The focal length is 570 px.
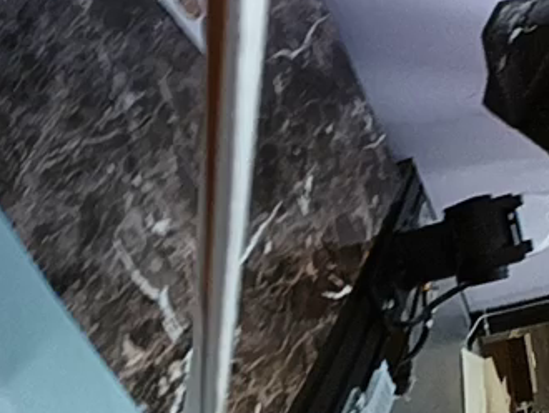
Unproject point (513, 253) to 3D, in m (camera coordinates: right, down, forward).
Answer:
(0.239, 0.050, 0.539)

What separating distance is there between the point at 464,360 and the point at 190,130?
0.601 metres

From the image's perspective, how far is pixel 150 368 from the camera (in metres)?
0.299

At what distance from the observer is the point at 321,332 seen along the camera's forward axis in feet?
1.527

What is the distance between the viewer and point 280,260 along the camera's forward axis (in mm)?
438

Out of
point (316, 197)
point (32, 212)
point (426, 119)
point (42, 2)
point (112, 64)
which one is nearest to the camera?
point (32, 212)

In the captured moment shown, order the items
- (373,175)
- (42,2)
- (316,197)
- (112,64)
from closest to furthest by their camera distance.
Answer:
(42,2), (112,64), (316,197), (373,175)

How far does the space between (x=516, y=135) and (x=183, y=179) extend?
553mm

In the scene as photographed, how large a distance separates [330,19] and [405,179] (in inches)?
9.21

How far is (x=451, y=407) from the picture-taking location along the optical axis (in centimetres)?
71.4

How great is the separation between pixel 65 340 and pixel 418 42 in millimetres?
629

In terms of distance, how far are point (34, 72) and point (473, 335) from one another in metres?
0.781

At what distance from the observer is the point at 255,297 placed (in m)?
0.399

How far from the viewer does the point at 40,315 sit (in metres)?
0.245

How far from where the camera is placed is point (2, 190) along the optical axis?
0.804 feet

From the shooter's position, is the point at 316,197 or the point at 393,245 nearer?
the point at 316,197

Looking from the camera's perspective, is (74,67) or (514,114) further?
(74,67)

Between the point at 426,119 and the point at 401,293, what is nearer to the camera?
the point at 401,293

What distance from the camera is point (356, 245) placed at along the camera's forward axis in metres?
0.569

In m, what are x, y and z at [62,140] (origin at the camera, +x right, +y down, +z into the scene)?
(-0.111, -0.034, 0.284)

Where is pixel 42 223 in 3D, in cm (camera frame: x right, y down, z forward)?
(-11.2, 1.0, 26.1)

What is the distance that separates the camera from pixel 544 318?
81.1cm

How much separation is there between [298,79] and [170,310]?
1.008 feet
